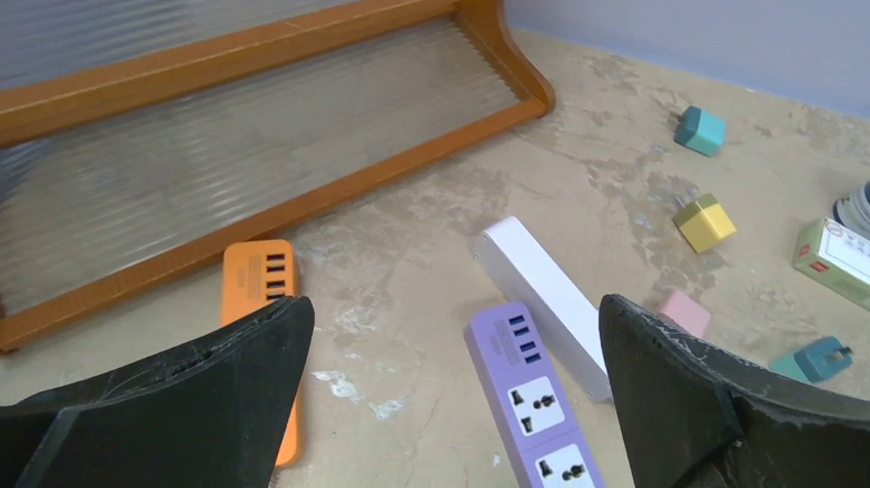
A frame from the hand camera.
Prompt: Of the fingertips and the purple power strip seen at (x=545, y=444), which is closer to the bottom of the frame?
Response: The purple power strip seen at (x=545, y=444).

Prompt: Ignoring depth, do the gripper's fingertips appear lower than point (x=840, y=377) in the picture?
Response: No.

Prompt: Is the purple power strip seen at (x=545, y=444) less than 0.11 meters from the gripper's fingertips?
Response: No.

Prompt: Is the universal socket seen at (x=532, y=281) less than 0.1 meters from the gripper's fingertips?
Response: No.

